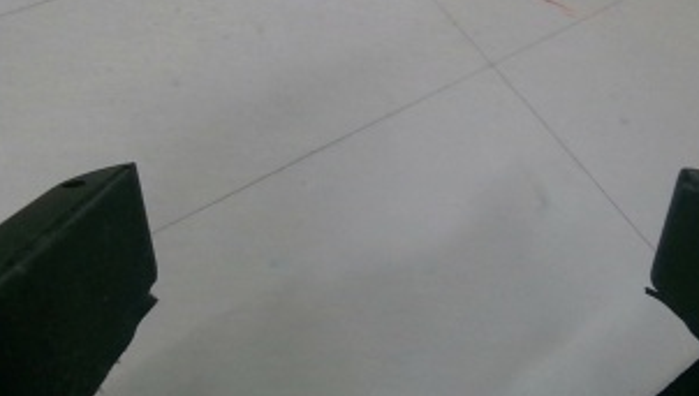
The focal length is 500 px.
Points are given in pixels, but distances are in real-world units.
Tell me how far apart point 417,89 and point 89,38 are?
10.6 cm

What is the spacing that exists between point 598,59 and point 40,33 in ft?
0.612

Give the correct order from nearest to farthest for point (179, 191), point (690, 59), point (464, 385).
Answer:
point (464, 385) → point (179, 191) → point (690, 59)

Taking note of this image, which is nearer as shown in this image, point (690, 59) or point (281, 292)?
point (281, 292)

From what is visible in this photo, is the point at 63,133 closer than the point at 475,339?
No

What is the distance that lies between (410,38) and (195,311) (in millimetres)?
114

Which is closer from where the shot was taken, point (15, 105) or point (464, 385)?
point (464, 385)

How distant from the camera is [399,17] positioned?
180 millimetres

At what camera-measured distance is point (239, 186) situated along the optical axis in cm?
14.5

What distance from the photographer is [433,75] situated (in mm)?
169

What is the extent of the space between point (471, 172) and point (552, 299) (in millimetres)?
44

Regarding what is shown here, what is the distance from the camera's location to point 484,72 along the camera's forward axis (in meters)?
0.171

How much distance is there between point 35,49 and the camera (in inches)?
6.42

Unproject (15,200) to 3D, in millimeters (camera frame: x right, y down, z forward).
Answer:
(-90, 1, 139)

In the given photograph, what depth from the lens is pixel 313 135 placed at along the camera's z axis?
0.508 ft

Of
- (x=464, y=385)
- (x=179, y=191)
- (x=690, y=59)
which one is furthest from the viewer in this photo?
(x=690, y=59)

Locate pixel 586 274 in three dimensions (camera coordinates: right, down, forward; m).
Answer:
(0.068, 0.022, 0.139)

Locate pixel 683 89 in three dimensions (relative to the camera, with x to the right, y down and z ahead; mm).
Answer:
(119, -39, 174)

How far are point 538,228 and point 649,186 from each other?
42 mm

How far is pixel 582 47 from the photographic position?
180mm

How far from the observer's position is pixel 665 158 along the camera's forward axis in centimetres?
16.0

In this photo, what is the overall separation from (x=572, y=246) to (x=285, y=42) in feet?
0.366

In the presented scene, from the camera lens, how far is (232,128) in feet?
0.505
